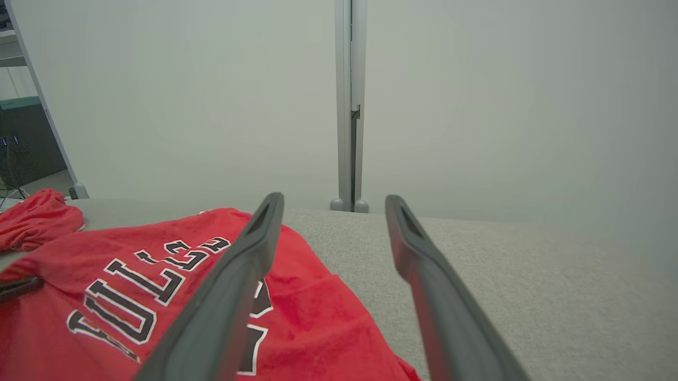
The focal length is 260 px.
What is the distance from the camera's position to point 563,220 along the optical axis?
2.108ft

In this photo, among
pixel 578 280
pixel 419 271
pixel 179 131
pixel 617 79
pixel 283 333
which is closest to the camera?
pixel 419 271

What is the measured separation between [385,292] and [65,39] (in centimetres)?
107.6

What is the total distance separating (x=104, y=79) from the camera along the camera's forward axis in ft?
2.377

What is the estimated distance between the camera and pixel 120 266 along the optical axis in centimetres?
22.3

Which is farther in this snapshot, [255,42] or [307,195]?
[307,195]

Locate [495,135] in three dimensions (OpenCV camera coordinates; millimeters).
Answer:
(367, -123, 596)

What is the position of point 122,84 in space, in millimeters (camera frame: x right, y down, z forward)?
(-618, -297, 720)

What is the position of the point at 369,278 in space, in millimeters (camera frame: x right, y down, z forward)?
(35, 99, 282)

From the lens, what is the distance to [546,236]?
1.208 feet

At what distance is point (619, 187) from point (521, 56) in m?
0.404

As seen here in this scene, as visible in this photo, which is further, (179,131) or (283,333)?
(179,131)

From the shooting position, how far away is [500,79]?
54.8cm

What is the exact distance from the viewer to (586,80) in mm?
517

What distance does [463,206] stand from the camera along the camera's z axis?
68.3 cm

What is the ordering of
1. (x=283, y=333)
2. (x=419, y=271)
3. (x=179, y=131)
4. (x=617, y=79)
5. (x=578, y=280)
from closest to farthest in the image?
(x=419, y=271) → (x=283, y=333) → (x=578, y=280) → (x=617, y=79) → (x=179, y=131)

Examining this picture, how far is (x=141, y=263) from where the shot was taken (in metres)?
0.231

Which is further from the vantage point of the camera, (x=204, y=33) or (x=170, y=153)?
(x=170, y=153)

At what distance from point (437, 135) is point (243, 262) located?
2.055 ft

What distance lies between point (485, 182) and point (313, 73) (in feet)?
1.647

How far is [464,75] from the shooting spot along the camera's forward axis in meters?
0.558

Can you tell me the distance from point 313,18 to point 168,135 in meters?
0.539

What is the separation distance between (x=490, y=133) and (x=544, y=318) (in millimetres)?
470
